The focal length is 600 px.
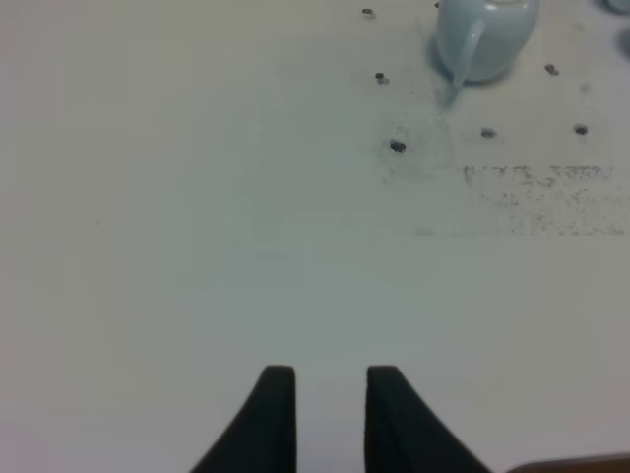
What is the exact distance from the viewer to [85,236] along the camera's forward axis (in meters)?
0.36

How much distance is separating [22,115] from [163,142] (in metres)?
0.10

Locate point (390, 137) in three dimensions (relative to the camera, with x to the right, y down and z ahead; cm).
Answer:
(5.2, -6.6, 40.5)

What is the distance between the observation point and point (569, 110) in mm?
424

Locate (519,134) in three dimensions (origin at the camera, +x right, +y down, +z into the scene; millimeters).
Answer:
(140, -68, 410)

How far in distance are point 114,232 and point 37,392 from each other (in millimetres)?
100

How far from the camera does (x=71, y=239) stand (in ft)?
1.18

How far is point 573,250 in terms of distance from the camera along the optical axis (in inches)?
14.30

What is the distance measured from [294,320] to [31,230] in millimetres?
170

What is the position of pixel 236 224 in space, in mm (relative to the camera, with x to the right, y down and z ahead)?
(-47, -7, 366)

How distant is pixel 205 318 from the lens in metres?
0.33

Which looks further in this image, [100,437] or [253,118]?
[253,118]

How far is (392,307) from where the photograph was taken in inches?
13.34

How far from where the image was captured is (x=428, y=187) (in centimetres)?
38.4

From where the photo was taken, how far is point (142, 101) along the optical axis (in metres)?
0.42

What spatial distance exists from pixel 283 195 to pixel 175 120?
0.10 m

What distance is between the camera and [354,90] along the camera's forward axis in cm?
42.7

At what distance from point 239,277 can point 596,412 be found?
0.20 metres

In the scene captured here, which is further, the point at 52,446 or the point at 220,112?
the point at 220,112

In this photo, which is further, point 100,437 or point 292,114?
point 292,114

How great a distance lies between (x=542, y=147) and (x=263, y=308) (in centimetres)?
22.0
